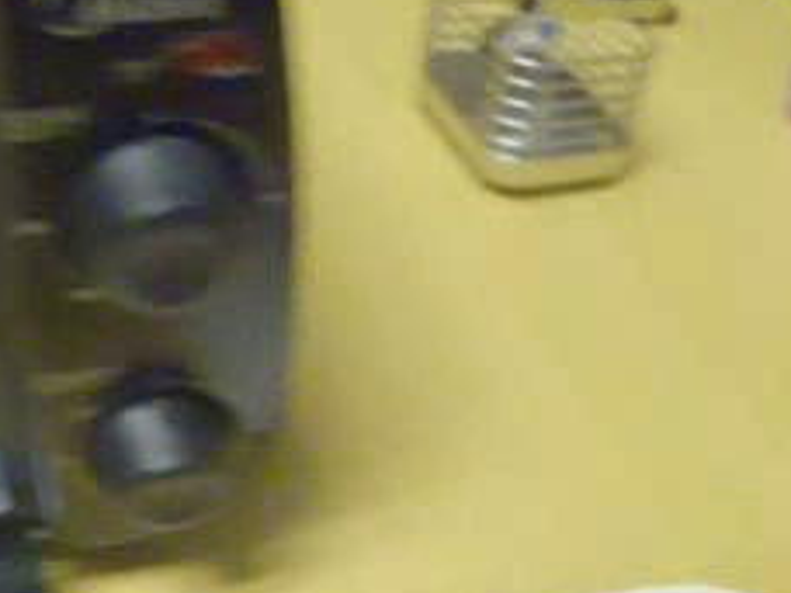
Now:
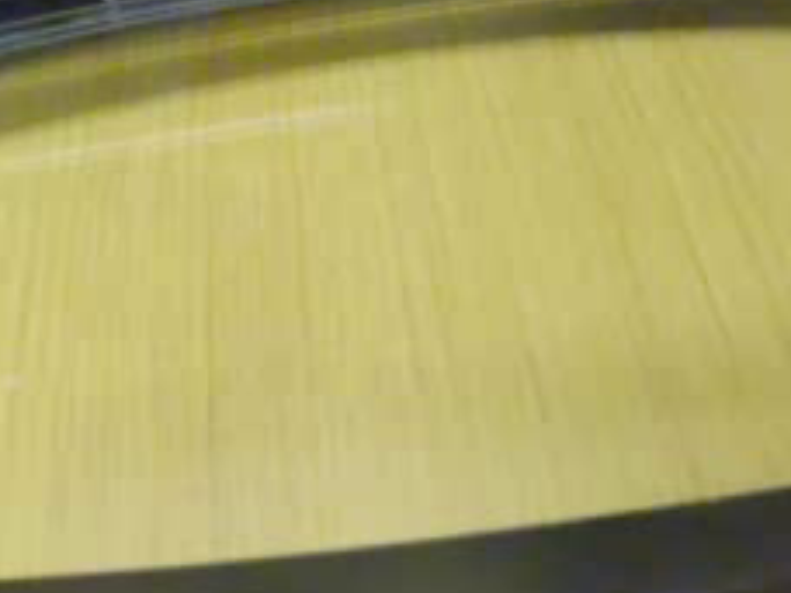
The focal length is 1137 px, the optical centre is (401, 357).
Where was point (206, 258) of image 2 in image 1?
out of view
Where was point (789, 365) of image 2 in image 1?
out of view
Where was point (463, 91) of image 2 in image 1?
out of view
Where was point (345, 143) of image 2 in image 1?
out of view
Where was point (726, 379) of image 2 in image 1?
out of view
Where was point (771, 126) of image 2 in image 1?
out of view
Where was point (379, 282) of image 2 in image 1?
out of view
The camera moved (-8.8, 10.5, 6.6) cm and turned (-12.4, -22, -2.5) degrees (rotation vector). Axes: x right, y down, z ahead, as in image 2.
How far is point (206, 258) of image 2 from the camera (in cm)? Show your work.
In image 1: out of view, so can't triangulate
Depth by eye ≈ 22.7 cm
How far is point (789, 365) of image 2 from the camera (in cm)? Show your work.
In image 1: out of view, so can't triangulate
Depth by eye ≈ 19.0 cm
